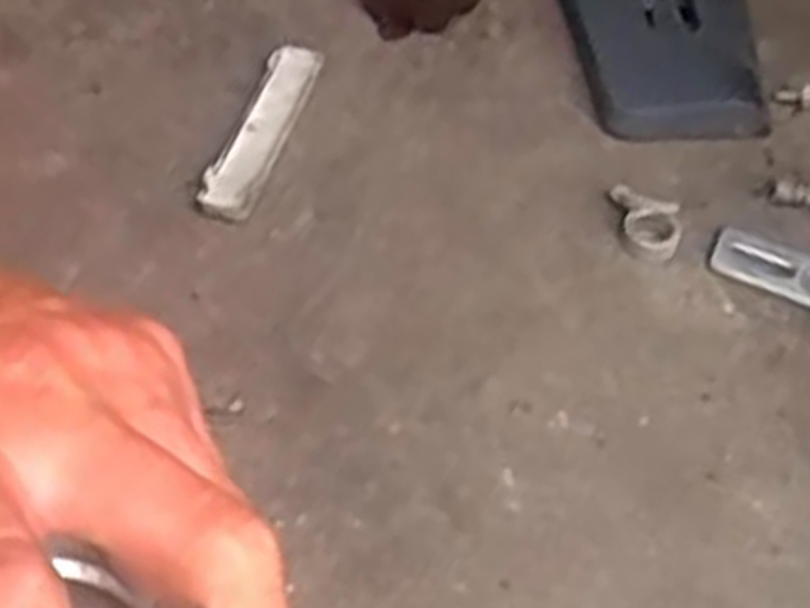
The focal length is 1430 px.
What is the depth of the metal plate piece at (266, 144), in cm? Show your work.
Edges: (304, 47), (213, 219)
Actual size ≈ 8.9 cm
Size in pixels = √((304 − 213)² + (219 − 47)²) = 195 px
Depth = focal length × actual size ÷ size in pixels = 1430 × 8.9 ÷ 195 = 65.3 cm
